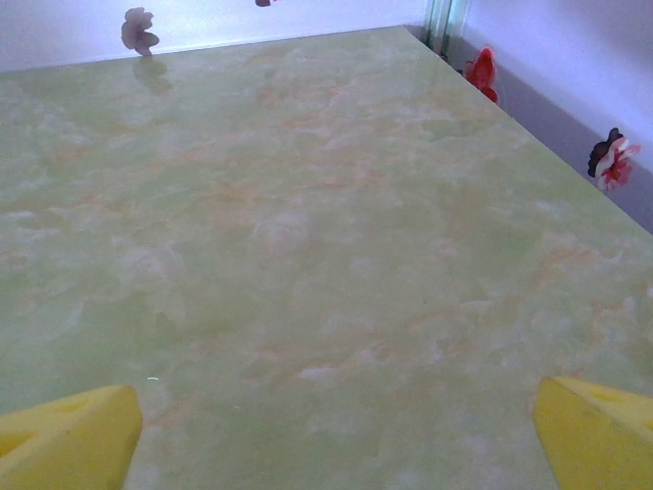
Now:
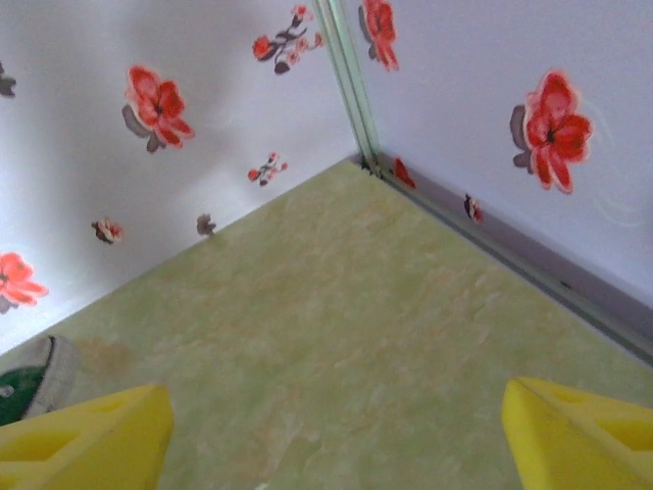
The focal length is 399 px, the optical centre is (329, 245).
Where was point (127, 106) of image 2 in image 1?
out of view
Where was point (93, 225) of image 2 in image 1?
out of view
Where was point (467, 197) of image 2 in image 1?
[615, 134]
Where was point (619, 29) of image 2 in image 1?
out of view
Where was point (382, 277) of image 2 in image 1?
[443, 214]
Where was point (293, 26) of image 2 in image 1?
out of view
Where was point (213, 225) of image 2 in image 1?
[154, 38]
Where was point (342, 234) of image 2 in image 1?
[375, 120]
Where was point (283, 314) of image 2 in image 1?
[220, 219]
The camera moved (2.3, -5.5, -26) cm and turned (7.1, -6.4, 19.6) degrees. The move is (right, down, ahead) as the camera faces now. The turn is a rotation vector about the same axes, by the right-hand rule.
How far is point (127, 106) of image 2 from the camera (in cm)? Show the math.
Same point in image 1: out of view, so can't triangulate
Depth: about 53.9 cm
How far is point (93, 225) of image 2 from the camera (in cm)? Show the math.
Same point in image 1: out of view, so can't triangulate
Depth: about 59.4 cm
